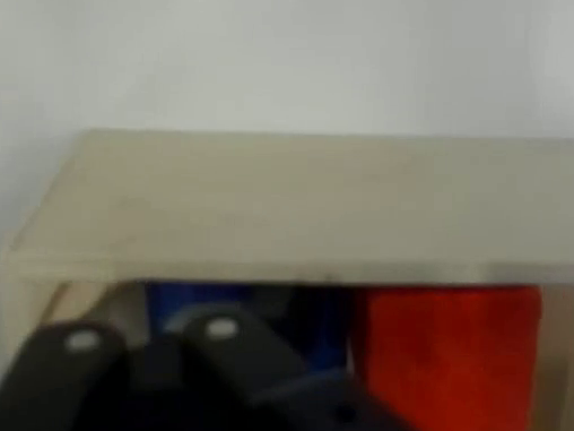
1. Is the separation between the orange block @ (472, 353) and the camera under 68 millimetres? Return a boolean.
False
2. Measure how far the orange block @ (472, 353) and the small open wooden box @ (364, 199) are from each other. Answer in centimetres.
3.7 centimetres.
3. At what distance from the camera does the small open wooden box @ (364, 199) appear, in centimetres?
16.3 centimetres.
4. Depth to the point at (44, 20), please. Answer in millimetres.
172 millimetres.
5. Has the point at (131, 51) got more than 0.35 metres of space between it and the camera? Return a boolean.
False
